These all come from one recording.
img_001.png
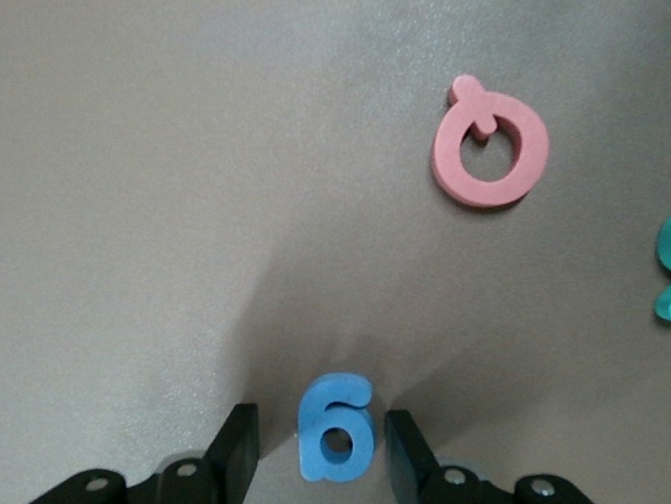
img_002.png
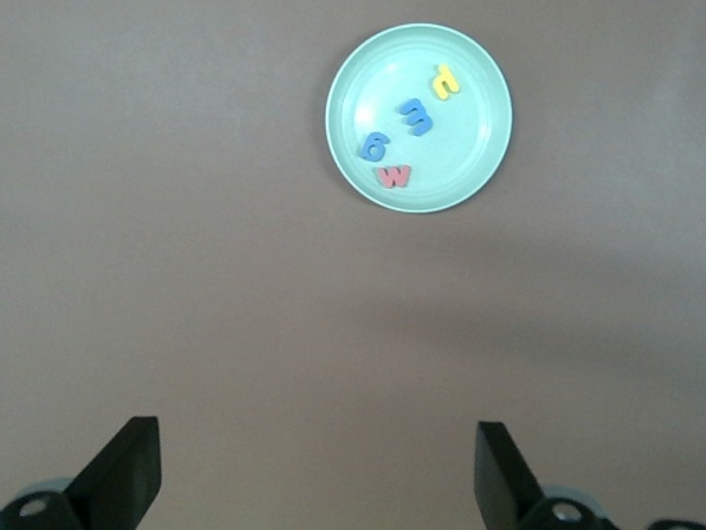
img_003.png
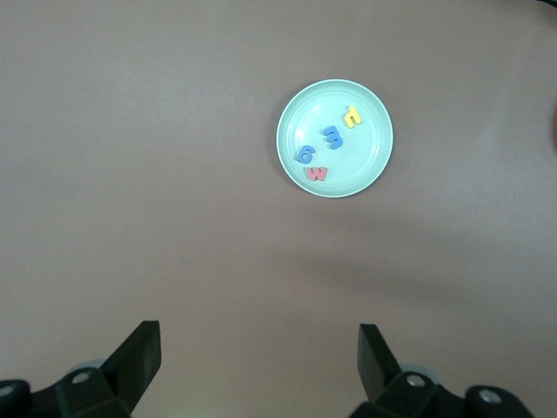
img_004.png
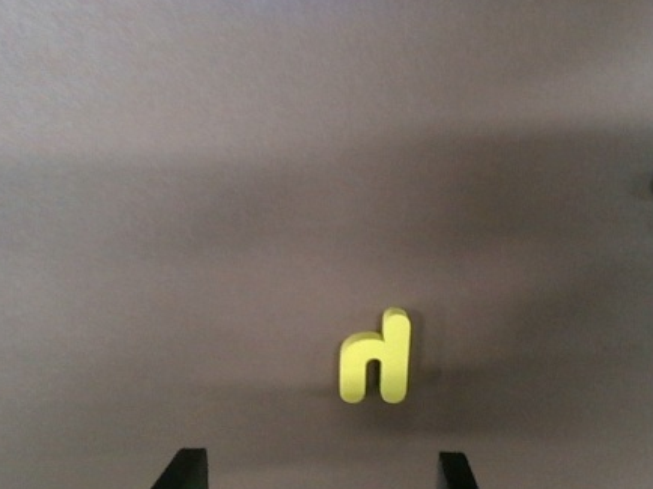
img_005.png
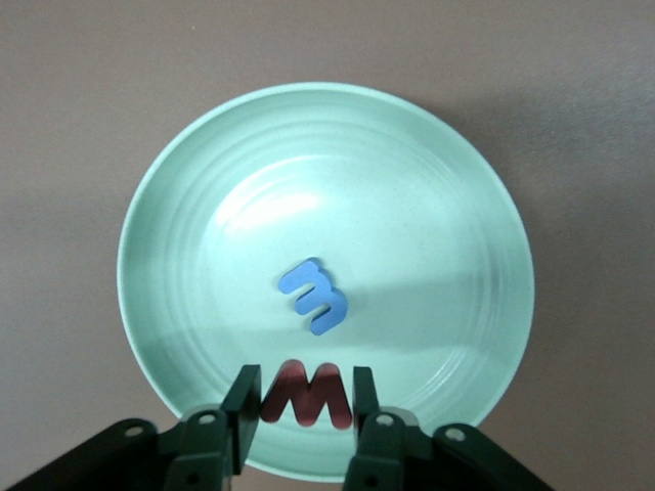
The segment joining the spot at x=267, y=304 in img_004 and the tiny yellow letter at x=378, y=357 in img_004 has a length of 4 cm.
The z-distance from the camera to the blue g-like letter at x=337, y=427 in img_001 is 15 cm.
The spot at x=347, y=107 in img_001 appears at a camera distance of 15 cm.
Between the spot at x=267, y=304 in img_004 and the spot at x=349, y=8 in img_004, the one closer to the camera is the spot at x=349, y=8 in img_004.
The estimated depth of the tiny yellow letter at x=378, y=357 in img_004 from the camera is 20 cm.
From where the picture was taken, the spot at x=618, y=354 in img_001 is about 14 cm away.
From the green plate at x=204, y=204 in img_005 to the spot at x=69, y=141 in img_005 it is 9 cm.
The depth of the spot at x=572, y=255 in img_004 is 19 cm.
